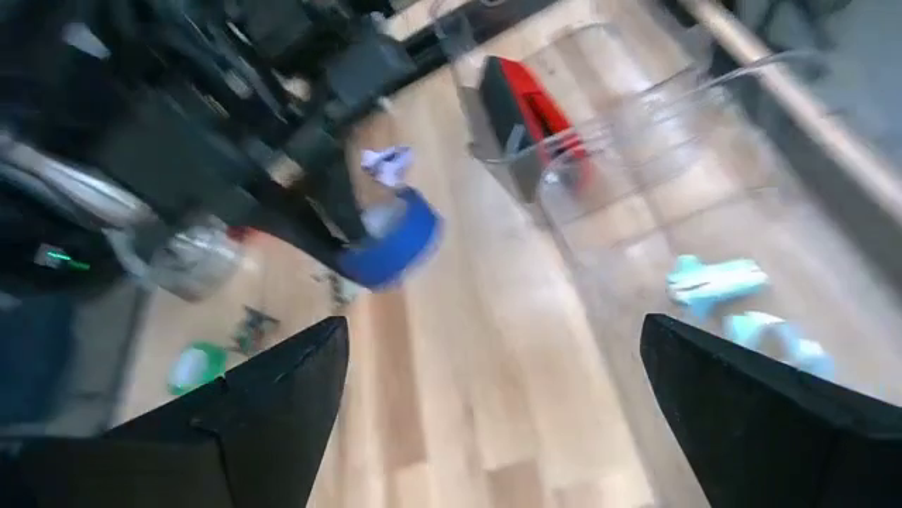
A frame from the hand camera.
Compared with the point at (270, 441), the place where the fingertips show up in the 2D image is higher.
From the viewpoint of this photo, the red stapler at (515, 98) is 40 cm away.
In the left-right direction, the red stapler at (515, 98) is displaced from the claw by 4 cm to the right.
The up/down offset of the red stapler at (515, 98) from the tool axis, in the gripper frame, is 4 cm up.
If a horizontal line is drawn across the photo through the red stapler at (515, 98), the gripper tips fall below it.
